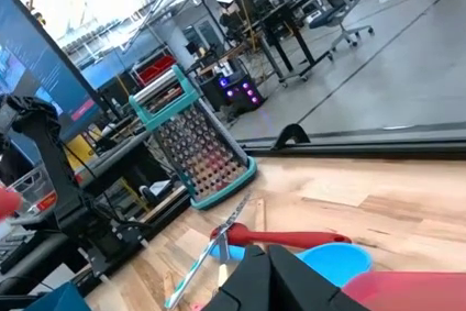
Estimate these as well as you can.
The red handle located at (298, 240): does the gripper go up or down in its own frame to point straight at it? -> down
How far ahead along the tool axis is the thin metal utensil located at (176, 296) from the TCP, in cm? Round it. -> 31cm
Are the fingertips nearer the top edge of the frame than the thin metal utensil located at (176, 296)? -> yes
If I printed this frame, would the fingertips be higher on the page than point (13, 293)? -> yes
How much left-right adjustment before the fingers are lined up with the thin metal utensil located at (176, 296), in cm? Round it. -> 9cm to the left
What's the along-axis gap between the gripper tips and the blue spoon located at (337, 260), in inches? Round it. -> 9in
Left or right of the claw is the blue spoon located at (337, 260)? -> right
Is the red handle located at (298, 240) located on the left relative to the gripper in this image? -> no
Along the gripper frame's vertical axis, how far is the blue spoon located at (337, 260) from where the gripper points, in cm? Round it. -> 13cm down
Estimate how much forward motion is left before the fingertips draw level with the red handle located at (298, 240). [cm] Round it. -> 29cm
